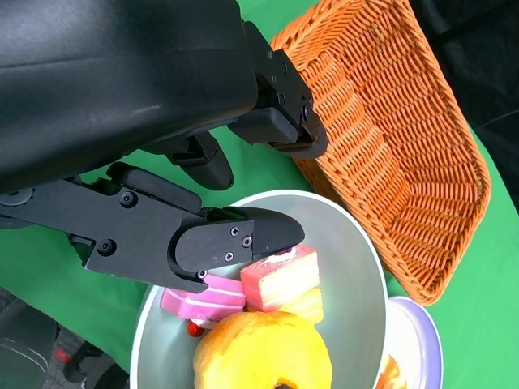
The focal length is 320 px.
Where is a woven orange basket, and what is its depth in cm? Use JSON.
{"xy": [402, 164], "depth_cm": 39.6}
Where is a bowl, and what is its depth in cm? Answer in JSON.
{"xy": [352, 328], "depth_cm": 27.4}
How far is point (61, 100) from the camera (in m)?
0.06
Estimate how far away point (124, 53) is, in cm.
6.7
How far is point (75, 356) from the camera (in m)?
0.74
